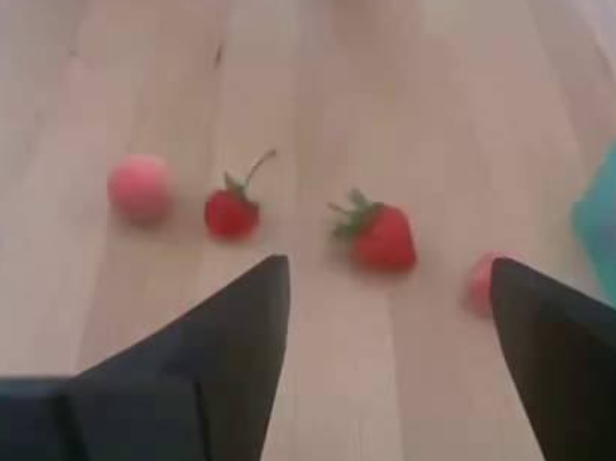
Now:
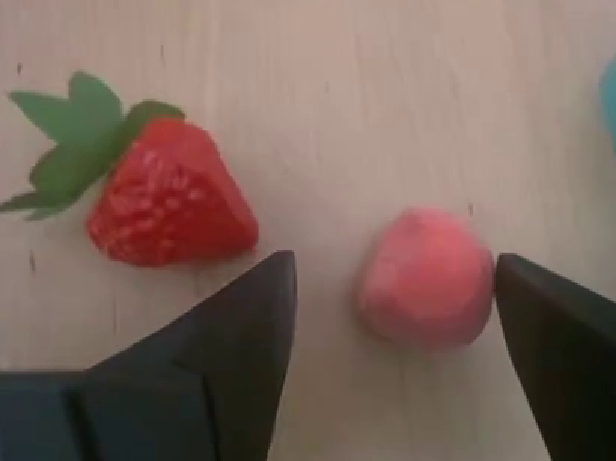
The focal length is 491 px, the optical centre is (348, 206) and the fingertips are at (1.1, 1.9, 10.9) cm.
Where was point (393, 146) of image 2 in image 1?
[472, 232]
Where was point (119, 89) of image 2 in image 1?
[368, 197]
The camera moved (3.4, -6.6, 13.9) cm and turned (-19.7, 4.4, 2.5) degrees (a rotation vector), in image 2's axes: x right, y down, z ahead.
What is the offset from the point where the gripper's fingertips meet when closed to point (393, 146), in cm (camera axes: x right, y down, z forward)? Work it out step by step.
Same point in image 1: (472, 232)
Lens distortion: small
With the camera's turn undone = (472, 232) rotated by (19.7, -4.4, -2.5) degrees = (434, 55)
Shift in y = 55 - 146 = -91 px
Pixels from centre = 55 - 206 = -151 px
Depth = (focal length · move down - pixels from centre · move ahead) / shift = (491 · (-6.6) - (-151) · 13.9) / (-91) = (-3240.6 - (-2098.9)) / (-91) = -1141.7 / (-91) = 12.5 cm
Right of the camera = (x - centre x) · depth / focal length = (393 - 348) · 12.5 / 491 = 1.1 cm
Down from the camera = (y - centre y) · depth / focal length = (146 - 206) · 12.5 / 491 = -1.5 cm
Offset = (right, down, depth) - fingertips = (1.1, -1.5, 12.5) - (1.1, 1.9, 10.9) = (0.0, -3.4, 1.6) cm
Between the fingers? no
